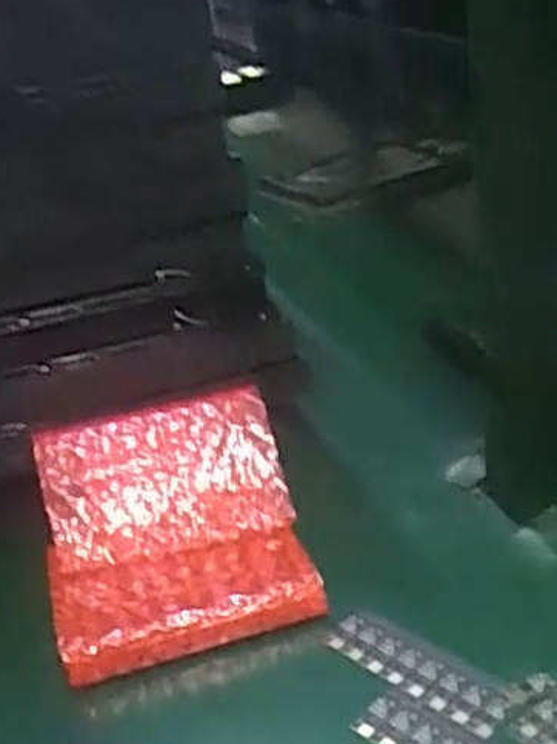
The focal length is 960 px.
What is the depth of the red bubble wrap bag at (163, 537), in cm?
48.4
